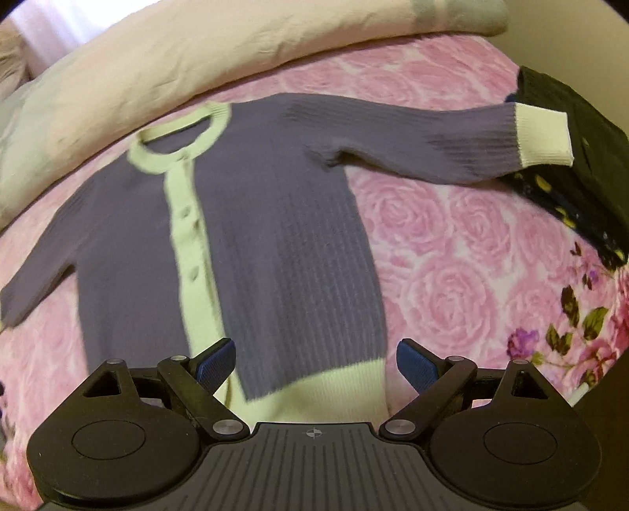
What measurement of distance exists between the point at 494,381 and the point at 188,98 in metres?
0.61

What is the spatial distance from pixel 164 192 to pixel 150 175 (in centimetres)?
5.6

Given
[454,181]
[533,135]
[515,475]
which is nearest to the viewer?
[515,475]

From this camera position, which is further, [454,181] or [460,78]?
[460,78]

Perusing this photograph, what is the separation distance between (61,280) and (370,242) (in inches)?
20.61

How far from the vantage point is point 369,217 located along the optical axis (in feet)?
1.19

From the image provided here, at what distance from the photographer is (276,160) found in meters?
0.39

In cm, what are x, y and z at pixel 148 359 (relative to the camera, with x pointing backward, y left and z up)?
(-32.0, 20.6, -10.9)

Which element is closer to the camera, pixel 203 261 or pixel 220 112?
pixel 203 261

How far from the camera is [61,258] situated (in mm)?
378

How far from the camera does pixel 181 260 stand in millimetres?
358

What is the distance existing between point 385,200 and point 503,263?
181mm

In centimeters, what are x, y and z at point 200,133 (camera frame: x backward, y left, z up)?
(-43.5, 18.9, 23.4)

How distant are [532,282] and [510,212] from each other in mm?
106

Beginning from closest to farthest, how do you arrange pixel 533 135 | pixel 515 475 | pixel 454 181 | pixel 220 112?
pixel 515 475 → pixel 533 135 → pixel 454 181 → pixel 220 112

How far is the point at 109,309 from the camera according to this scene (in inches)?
13.60

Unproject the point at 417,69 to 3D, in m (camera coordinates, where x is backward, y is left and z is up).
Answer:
(-0.459, -0.207, 0.402)

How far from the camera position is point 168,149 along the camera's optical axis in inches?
16.93

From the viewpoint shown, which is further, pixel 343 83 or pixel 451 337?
pixel 343 83

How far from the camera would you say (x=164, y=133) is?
0.45m

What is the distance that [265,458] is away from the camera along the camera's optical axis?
49mm

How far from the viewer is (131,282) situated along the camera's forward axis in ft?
1.17
